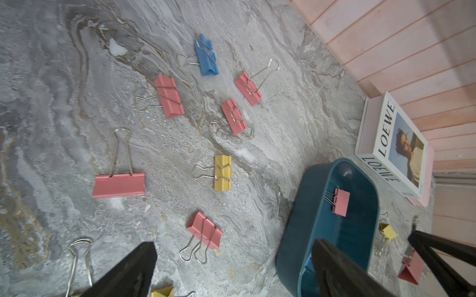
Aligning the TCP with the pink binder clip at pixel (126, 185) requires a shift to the left.
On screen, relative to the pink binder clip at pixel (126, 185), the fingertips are lower.
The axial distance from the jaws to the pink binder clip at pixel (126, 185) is 3.9 inches.
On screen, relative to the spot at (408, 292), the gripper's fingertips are higher.
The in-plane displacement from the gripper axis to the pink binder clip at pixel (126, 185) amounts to 5.0 inches left and 1.3 inches down.
